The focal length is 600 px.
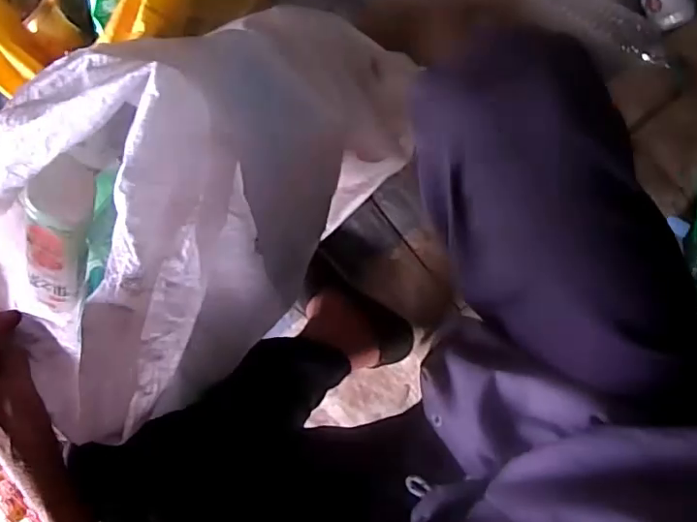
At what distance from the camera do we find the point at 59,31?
2.142ft

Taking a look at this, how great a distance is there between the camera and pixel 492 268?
354 mm

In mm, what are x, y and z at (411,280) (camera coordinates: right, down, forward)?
(85, 26, 812)

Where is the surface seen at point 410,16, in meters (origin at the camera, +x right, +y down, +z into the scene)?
(0.067, -0.303, 0.705)

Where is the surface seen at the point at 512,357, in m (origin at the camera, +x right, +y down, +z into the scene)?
(0.115, 0.072, 0.422)

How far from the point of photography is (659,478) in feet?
0.878

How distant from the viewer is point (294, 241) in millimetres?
559

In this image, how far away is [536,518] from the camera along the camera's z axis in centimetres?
29.0

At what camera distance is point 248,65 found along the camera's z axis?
536 mm

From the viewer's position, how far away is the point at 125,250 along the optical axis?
0.393 metres

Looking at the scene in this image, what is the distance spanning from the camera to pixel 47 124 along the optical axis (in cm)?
36.1

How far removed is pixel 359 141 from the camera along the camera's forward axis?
64.2cm
